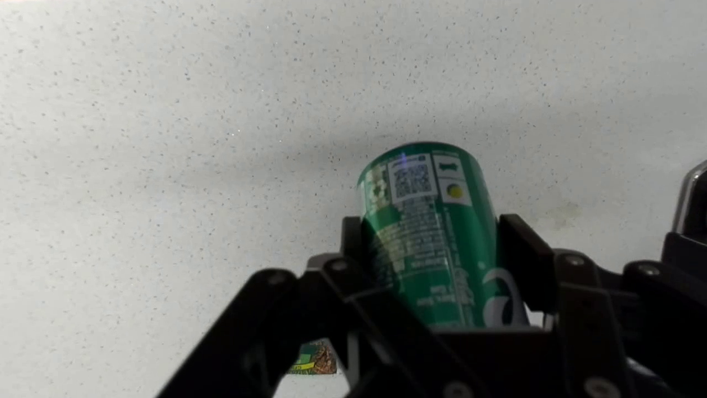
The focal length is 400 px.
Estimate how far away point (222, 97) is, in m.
0.387
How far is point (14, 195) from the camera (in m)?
0.380
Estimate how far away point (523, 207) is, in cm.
49.7
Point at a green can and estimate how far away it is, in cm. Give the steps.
Pixel: (428, 219)
Opposite edges: (370, 264), (496, 225)
Apparent size = √((496 - 370)² + (264 - 225)²) = 132 px
Real size ≈ 5.0 cm
Depth = focal length × real size / apparent size = 400 × 5.0 / 132 = 15.2 cm
